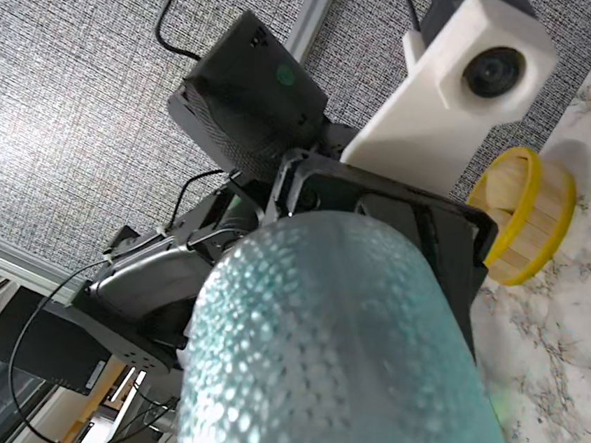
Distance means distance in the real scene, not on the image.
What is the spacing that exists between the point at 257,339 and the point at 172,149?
0.73m

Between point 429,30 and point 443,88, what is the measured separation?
3.4cm

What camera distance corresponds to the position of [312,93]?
24.6 centimetres

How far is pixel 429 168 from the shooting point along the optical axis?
0.17 metres

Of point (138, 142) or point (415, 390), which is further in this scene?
point (138, 142)

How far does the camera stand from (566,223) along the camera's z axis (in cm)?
52.1

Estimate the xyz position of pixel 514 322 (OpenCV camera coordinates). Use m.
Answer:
(0.277, 0.118, 0.552)

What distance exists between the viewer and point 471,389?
0.308 feet

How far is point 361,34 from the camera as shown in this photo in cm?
70.1

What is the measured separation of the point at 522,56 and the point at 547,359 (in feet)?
1.39

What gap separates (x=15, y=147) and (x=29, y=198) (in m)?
0.08

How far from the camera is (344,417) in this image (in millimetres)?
84

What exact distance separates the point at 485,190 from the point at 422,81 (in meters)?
0.54

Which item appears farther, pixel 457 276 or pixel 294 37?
pixel 294 37

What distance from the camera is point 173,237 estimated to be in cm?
35.5

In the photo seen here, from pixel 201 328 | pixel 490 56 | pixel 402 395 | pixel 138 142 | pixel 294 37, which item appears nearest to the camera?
pixel 402 395

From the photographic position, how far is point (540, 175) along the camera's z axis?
0.53 meters

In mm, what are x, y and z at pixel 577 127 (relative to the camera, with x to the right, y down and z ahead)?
(394, -123, 600)

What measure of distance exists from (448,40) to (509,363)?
1.584 feet

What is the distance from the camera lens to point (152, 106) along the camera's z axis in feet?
2.55

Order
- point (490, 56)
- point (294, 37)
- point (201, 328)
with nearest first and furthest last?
point (201, 328) → point (490, 56) → point (294, 37)

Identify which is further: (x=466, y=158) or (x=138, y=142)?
(x=138, y=142)

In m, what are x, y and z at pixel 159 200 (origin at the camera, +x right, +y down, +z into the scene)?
(-0.215, -0.031, 0.818)
